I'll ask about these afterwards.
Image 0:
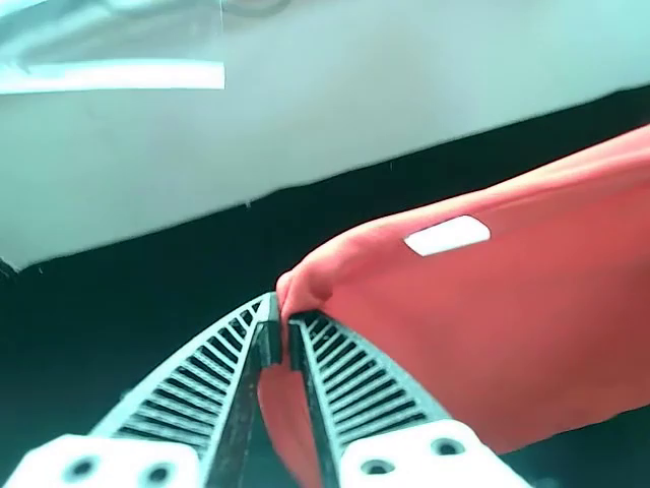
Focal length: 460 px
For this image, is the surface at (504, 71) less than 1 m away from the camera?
yep
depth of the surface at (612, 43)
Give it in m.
~0.439 m
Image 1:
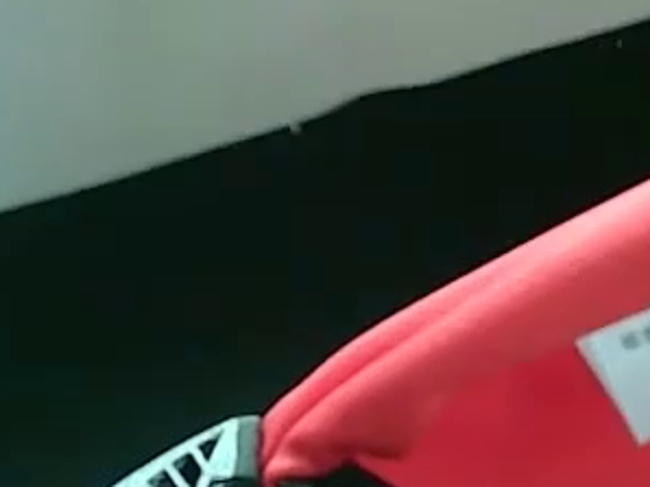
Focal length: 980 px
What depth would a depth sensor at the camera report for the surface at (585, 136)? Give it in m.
~0.590 m
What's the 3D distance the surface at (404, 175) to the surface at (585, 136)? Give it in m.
~0.121 m
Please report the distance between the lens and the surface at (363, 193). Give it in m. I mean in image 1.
~0.657 m
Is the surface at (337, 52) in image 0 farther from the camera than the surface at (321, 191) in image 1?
nope
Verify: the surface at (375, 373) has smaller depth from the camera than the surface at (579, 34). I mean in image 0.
yep
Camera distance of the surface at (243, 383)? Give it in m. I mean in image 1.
~0.579 m
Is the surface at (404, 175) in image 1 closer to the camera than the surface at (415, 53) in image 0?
nope
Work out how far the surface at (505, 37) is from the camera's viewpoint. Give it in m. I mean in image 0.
~0.439 m
